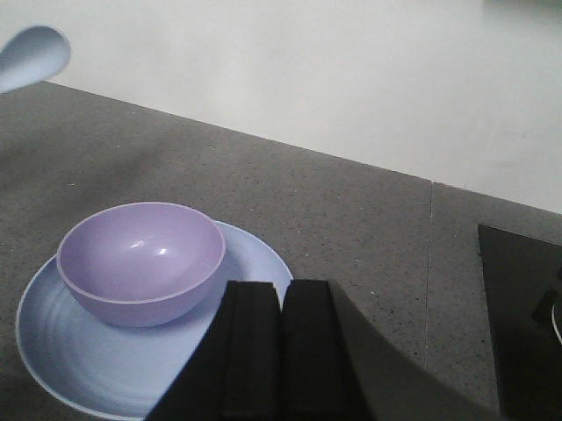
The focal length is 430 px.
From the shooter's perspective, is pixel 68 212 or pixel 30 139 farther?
pixel 30 139

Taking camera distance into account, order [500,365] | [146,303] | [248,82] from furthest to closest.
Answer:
[248,82] > [500,365] > [146,303]

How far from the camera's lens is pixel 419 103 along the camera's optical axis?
638mm

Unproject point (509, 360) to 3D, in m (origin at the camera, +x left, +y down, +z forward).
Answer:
(-0.202, 0.146, 0.389)

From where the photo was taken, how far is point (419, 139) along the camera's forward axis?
662 millimetres

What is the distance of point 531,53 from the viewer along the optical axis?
56.6cm

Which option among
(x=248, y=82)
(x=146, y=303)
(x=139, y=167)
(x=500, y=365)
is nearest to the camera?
(x=146, y=303)

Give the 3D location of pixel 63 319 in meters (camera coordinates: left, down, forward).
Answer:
(0.176, 0.099, 0.354)

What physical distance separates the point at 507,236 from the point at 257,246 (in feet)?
1.104

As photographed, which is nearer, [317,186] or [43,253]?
[43,253]

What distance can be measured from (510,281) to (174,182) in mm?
421

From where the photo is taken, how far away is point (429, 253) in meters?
0.518

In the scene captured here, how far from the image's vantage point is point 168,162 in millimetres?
625

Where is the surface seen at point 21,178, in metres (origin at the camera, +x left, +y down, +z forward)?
(0.319, -0.023, 0.538)

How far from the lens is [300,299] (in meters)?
0.105

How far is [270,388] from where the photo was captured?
7.4 cm

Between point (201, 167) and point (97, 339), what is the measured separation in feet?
1.054

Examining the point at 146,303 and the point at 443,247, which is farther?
the point at 443,247

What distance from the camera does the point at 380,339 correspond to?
0.282 ft

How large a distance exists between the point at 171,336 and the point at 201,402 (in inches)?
12.18

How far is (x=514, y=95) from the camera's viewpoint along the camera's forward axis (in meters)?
0.594

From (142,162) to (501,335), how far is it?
1.589 ft

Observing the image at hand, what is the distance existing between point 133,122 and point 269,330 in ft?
2.280
